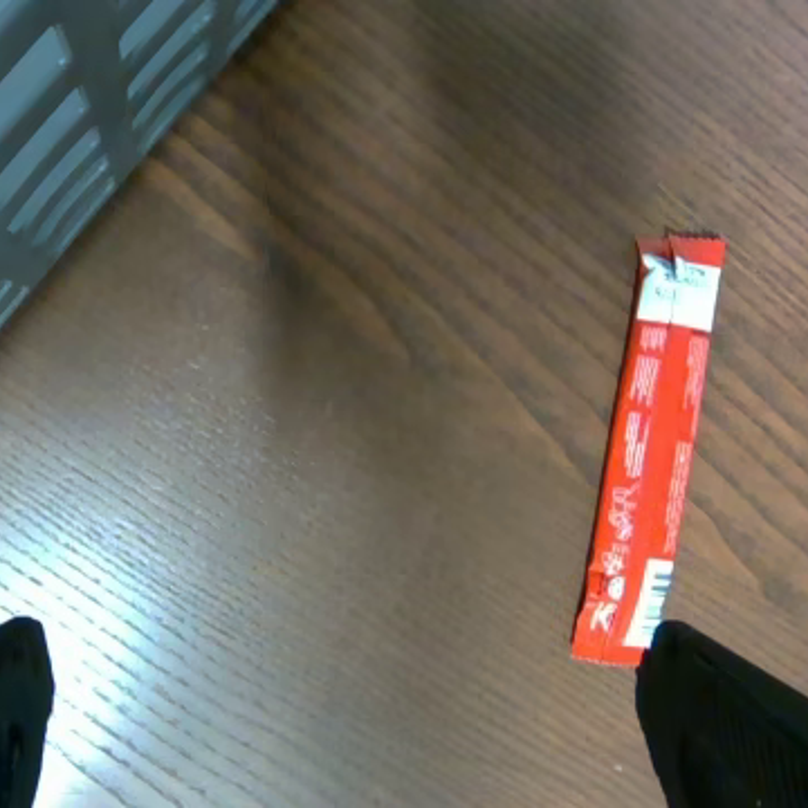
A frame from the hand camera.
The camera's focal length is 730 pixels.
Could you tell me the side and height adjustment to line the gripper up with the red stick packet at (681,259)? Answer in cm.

right: 12.4, up: 0.4

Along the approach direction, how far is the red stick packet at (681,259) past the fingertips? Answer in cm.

18.8

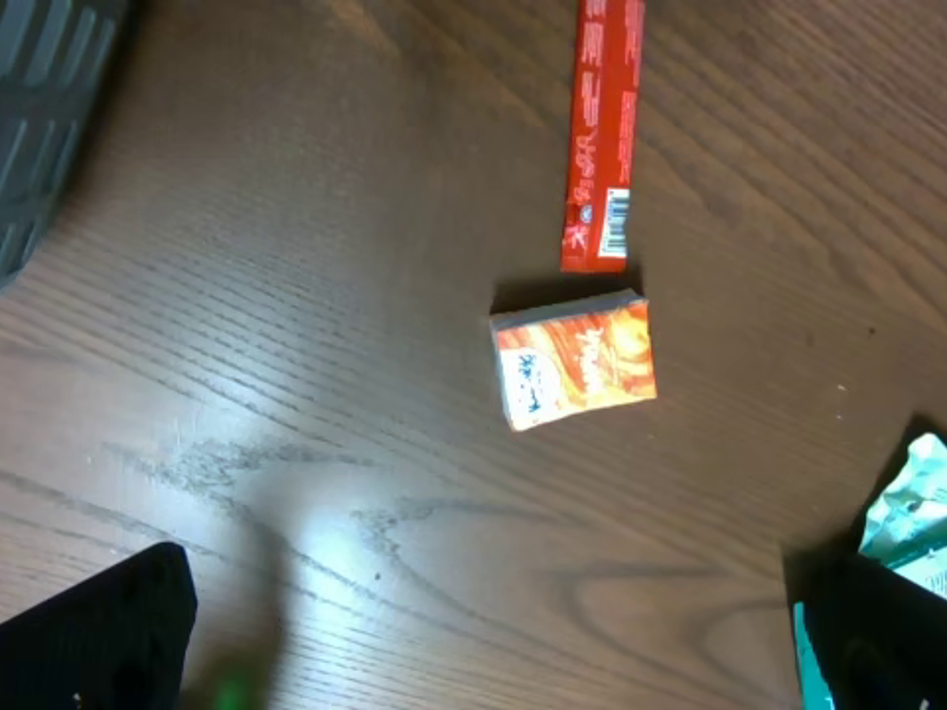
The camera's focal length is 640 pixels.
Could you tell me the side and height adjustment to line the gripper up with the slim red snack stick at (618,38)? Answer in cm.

right: 5.5, up: 7.4

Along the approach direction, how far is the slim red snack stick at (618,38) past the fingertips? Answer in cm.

24.5

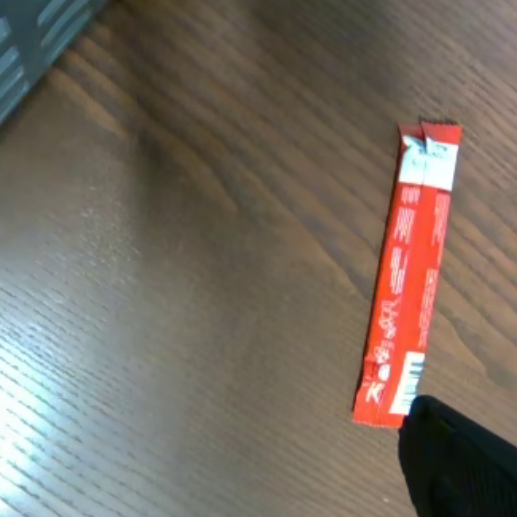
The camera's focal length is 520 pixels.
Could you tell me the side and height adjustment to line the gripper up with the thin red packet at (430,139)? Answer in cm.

right: 12.4, up: 0.4

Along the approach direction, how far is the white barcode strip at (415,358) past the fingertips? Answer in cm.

13.6

